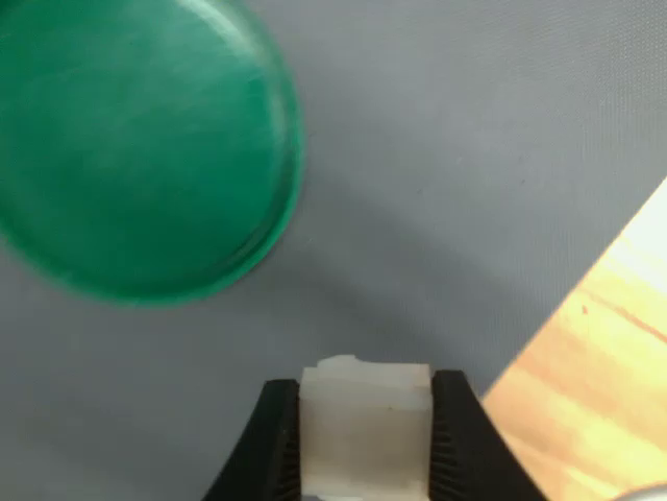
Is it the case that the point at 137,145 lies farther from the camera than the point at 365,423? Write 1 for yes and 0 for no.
1
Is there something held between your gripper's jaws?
Yes, a whitish block-like object
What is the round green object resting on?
The round green object is on the grey mat.
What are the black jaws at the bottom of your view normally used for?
Gripping and holding objects
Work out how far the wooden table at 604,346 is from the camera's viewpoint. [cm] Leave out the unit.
17.5
